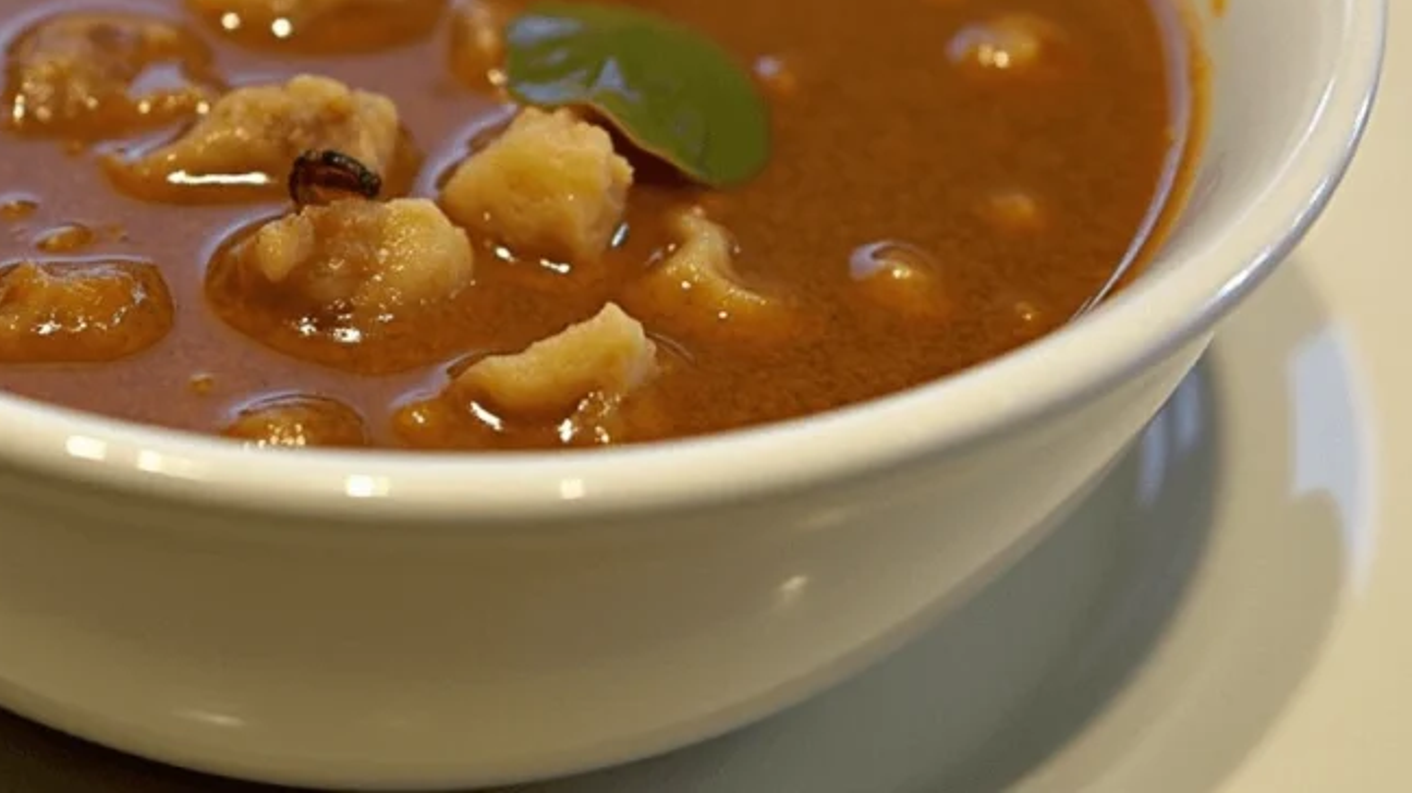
- Check whether the distance from the camera to the chunk of potato @ (266,140) exceeds 16 cm.
1) Yes
2) No
- 1
- How far away does the spot at pixel (977,166) sit from the point where this was shot?
1) 62.7 cm
2) 29.4 cm
- 2
- From where this photo was taken, how far away is the green herb leaf @ (643,86)?
1) 122.5 cm
2) 29.3 cm
3) 14.3 cm
4) 59.9 cm
- 2
